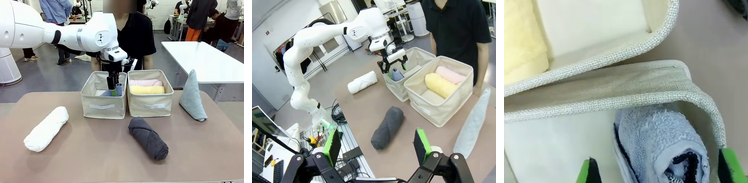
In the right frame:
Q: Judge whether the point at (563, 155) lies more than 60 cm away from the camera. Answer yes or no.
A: no
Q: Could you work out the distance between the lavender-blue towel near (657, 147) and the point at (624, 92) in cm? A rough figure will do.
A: 5
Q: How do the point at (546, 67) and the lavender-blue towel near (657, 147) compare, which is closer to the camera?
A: lavender-blue towel near (657, 147)
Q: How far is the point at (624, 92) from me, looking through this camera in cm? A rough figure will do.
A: 15
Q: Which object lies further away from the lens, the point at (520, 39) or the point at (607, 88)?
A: point at (520, 39)
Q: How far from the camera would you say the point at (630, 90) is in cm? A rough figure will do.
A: 16
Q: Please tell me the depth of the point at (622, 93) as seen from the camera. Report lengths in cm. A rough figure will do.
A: 15
